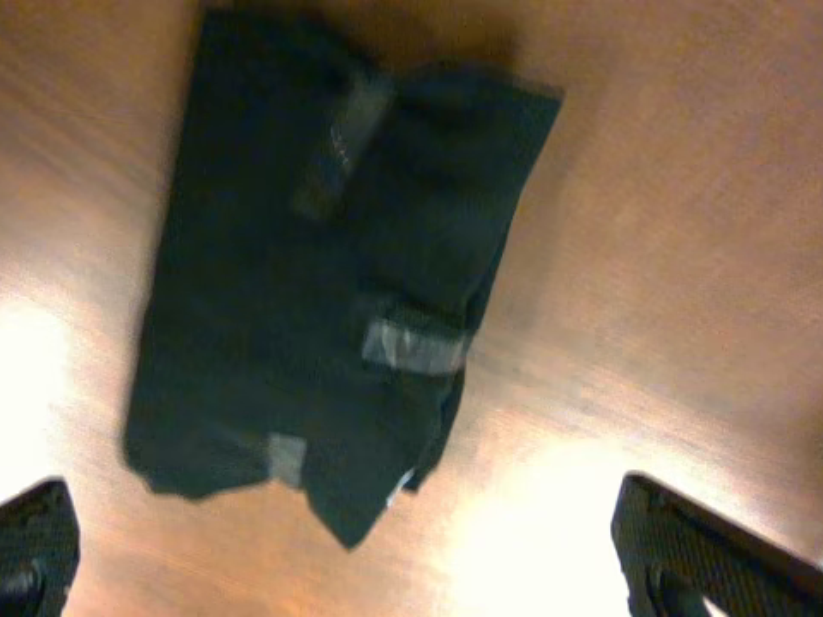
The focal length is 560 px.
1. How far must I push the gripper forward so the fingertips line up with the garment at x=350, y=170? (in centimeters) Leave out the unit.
12.2
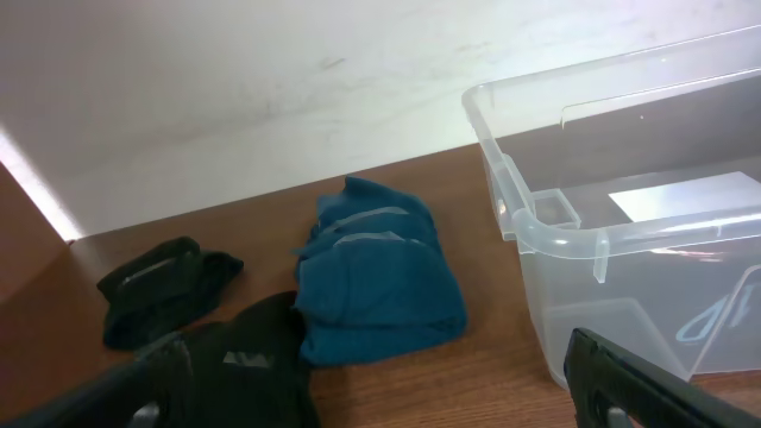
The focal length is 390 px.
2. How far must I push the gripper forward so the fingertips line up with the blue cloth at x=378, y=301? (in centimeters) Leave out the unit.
15.0
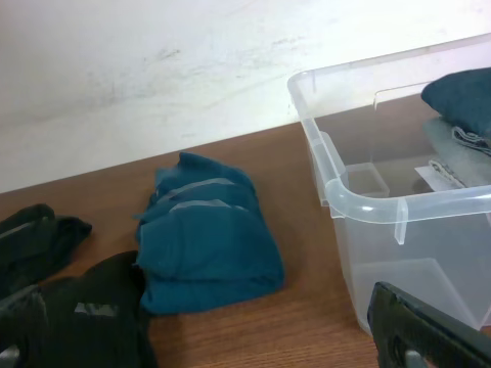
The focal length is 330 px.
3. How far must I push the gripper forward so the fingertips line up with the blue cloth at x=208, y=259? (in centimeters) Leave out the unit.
15.0
